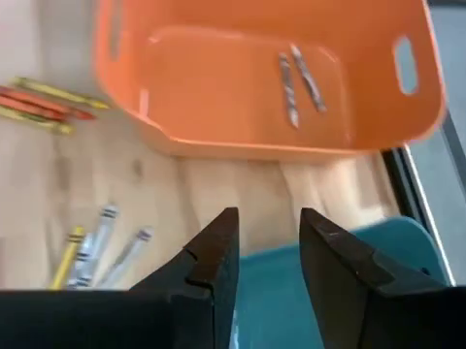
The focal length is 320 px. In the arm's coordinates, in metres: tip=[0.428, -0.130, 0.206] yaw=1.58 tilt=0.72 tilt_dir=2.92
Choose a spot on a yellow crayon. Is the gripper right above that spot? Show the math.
Yellow crayon: pixel (76, 237)
Going straight down, the gripper lands at: (215, 263)
Gap right in the picture ≈ -0.124 m
Gap up in the picture ≈ 0.019 m
Picture right, in the arm's axes = (cos(yaw), sin(yaw)) = (cos(1.58), sin(1.58)) = (-0.009, 1.000)
Picture up, in the arm's axes = (-sin(yaw), cos(yaw)) = (-1.000, -0.009)
Move = gap right * picture right + gap up * picture up = -0.124 * (-0.009, 1.000) + 0.019 * (-1.000, -0.009) = (-0.018, -0.124) m
Target = tip + move = (0.428, -0.130) + (-0.018, -0.124) = (0.410, -0.254) m
Length of the move = sqrt((-0.018)^2 + (-0.124)^2) = 0.125 m
Lined up (within 0.02 m)? 0.125 >= 0.02, so no
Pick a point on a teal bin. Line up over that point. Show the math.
Teal bin: pixel (274, 315)
Going straight down, the gripper lands at: (215, 263)
Gap right in the picture ≈ 0.058 m
Gap up in the picture ≈ -0.047 m
Picture right, in the arm's axes = (cos(yaw), sin(yaw)) = (cos(1.58), sin(1.58)) = (-0.009, 1.000)
Picture up, in the arm's axes = (-sin(yaw), cos(yaw)) = (-1.000, -0.009)
Move = gap right * picture right + gap up * picture up = 0.058 * (-0.009, 1.000) + (-0.047) * (-1.000, -0.009) = (0.046, 0.058) m
Target = tip + move = (0.428, -0.130) + (0.046, 0.058) = (0.474, -0.072) m
Length of the move = sqrt(0.046^2 + 0.058^2) = 0.074 m
Lined up already (within 0.02 m)? 0.074 >= 0.02, so no
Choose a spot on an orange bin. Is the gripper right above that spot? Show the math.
Orange bin: pixel (187, 68)
Going straight down, the gripper lands at: (215, 263)
Gap right in the picture ≈ -0.039 m
Gap up in the picture ≈ 0.204 m
Picture right, in the arm's axes = (cos(yaw), sin(yaw)) = (cos(1.58), sin(1.58)) = (-0.009, 1.000)
Picture up, in the arm's axes = (-sin(yaw), cos(yaw)) = (-1.000, -0.009)
Move = gap right * picture right + gap up * picture up = -0.039 * (-0.009, 1.000) + 0.204 * (-1.000, -0.009) = (-0.204, -0.041) m
Target = tip + move = (0.428, -0.130) + (-0.204, -0.041) = (0.224, -0.171) m
Length of the move = sqrt((-0.204)^2 + (-0.041)^2) = 0.208 m
Lined up (within 0.02 m)? 0.208 >= 0.02, so no
